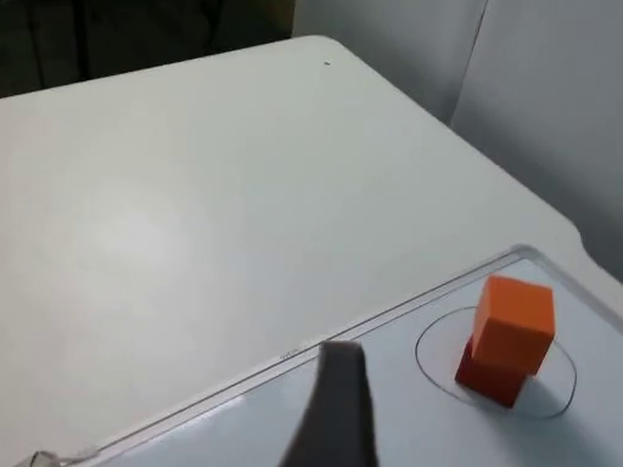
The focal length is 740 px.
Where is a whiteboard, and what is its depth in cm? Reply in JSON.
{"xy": [596, 406], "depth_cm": 61.8}
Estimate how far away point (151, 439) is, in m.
0.555
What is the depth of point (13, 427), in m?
0.556
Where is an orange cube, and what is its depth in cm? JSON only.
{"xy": [512, 336], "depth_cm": 55.1}
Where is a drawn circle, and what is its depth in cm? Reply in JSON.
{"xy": [545, 399], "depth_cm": 61.8}
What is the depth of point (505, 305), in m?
0.558
